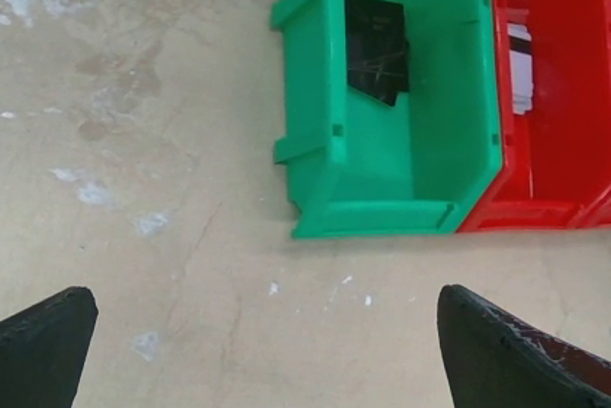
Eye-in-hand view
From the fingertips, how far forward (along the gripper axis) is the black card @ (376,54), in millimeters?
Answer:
260
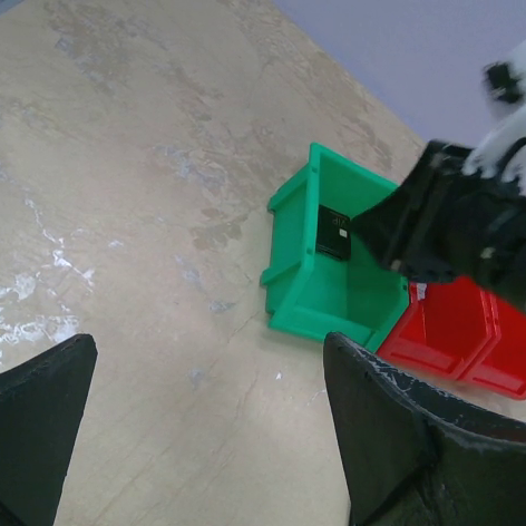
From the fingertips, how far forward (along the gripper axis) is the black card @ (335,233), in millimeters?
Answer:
282
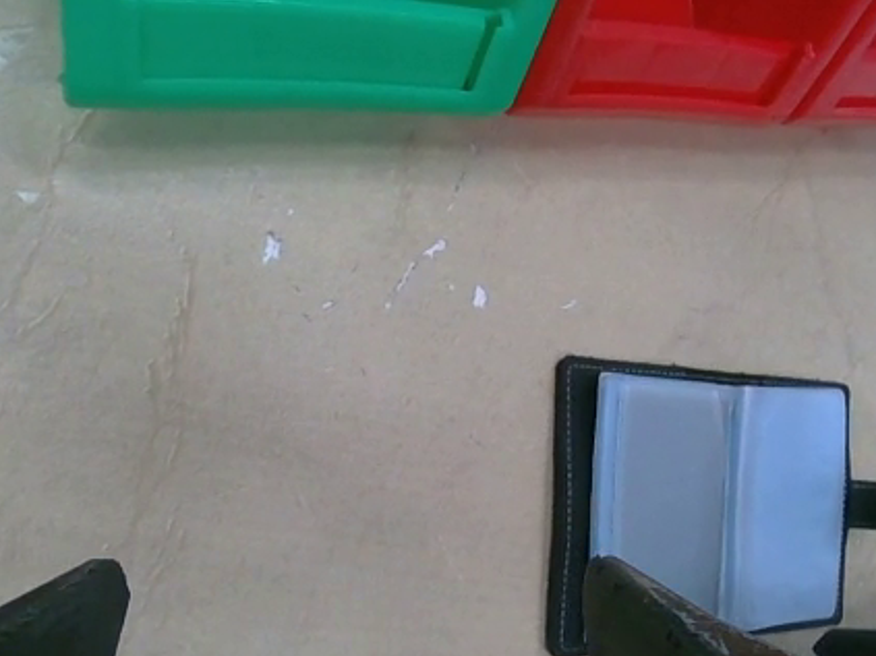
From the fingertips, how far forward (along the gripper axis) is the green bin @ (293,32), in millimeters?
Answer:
117
